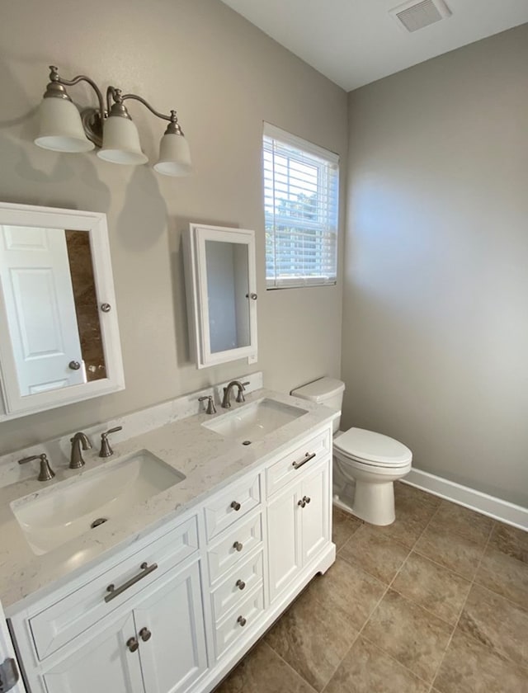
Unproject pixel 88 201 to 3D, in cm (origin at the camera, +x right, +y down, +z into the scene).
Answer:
(-63, -52, 123)

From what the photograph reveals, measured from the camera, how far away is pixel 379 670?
1.33m

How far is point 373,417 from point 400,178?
164 cm

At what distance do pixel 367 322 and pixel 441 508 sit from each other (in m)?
1.31

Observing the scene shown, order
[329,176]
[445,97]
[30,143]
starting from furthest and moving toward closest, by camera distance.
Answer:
[329,176]
[445,97]
[30,143]

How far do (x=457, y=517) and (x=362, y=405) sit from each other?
90 centimetres

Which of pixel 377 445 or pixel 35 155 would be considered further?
pixel 377 445

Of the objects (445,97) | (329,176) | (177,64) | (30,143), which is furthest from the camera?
(329,176)

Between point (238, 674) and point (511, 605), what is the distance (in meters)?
1.26

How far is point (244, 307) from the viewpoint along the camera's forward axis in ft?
5.74

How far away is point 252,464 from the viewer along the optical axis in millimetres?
1206

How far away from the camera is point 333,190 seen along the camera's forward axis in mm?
2352

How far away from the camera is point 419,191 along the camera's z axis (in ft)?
6.90

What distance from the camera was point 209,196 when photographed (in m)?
1.60

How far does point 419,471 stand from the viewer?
2404 mm

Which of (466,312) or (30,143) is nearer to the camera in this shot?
(30,143)

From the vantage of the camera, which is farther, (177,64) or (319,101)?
(319,101)

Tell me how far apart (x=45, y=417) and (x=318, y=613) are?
4.74 feet

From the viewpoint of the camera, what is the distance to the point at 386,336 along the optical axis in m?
2.40

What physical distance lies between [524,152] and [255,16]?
4.87 ft

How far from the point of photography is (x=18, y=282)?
106 cm

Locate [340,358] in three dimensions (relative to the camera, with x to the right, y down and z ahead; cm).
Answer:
(59, 9, 267)

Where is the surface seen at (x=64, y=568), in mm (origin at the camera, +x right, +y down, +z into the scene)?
(-462, 514, 794)
